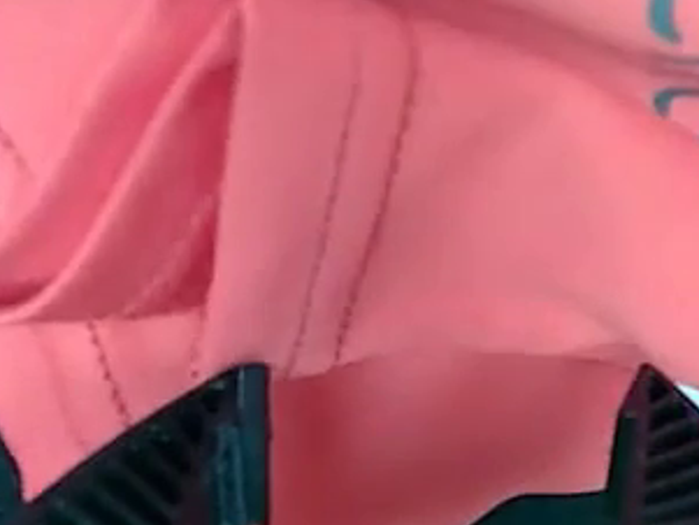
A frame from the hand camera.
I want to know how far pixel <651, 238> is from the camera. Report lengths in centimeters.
13.0 centimeters.

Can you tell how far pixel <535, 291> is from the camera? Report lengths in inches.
The camera is 5.3 inches from pixel <535, 291>.

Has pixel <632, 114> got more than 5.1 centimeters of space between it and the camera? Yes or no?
Yes

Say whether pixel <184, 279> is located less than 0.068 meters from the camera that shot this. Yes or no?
No

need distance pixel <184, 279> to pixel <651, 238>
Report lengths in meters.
That's roughly 0.057 meters.

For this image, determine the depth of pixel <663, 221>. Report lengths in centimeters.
Roughly 12.9 centimeters.

